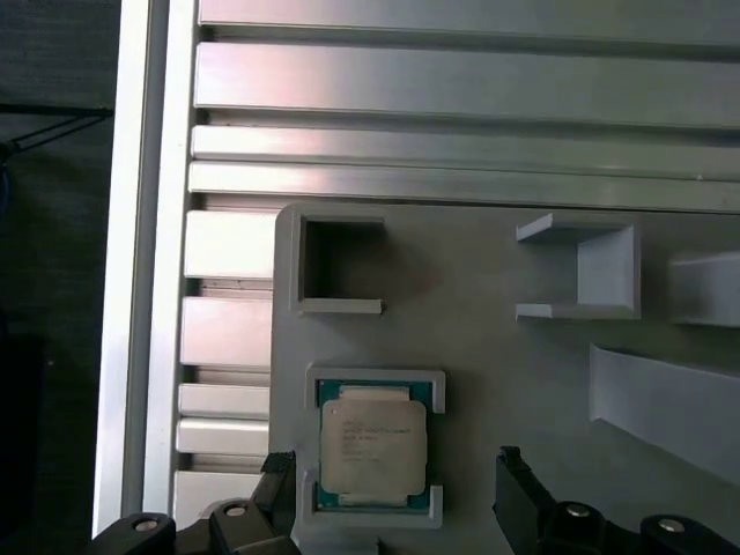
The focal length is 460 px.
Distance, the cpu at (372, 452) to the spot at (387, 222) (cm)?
9.8
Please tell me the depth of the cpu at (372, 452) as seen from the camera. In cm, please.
18.5
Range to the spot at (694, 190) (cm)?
21.0
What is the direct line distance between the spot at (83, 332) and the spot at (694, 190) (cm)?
120.3
